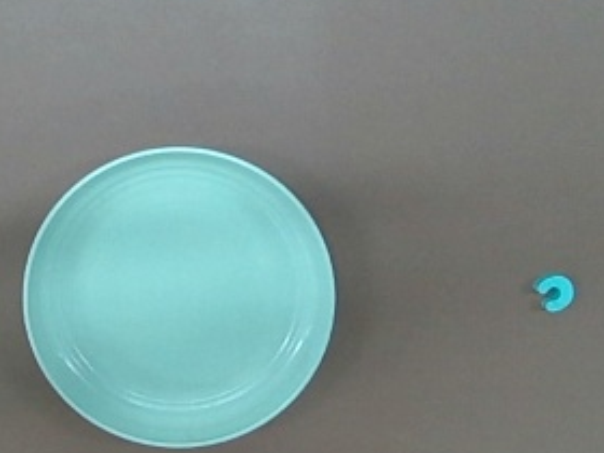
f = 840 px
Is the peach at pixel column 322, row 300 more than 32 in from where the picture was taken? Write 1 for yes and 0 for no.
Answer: This image doesn't seem to have a peach in it.
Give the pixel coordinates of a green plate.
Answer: column 180, row 296
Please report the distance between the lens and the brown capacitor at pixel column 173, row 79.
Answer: The camera can't see the brown capacitor from here.
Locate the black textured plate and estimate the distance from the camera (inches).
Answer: I can't tell, because I don't see any black textured plate.
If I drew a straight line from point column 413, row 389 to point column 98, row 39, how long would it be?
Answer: 12.3 in
